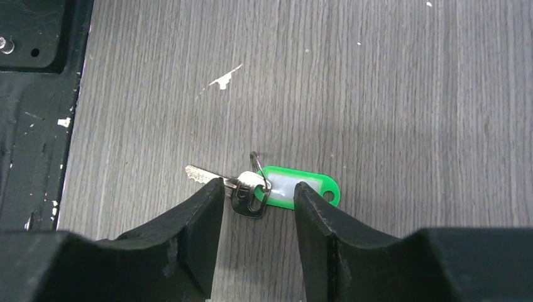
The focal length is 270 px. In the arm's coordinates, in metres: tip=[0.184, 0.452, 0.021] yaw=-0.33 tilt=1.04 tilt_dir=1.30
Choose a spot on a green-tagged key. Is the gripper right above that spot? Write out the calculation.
Green-tagged key: pixel (283, 177)
Spot straight below the gripper: (257, 187)
Gap right in the picture ≈ 0.014 m
Gap up in the picture ≈ 0.006 m
Picture right, in the arm's axes = (cos(yaw), sin(yaw)) = (cos(-0.33), sin(-0.33)) = (0.946, -0.324)
Picture up, in the arm's axes = (-sin(yaw), cos(yaw)) = (0.324, 0.946)
Move = gap right · picture right + gap up · picture up = 0.014 · (0.946, -0.324) + 0.006 · (0.324, 0.946) = (0.015, 0.001) m
Goal = tip + move = (0.184, 0.452) + (0.015, 0.001) = (0.199, 0.453) m
Distance to move = √(0.015² + 0.001²) = 0.015 m
Lined up (within 0.02 m)? 0.015 < 0.02, so yes
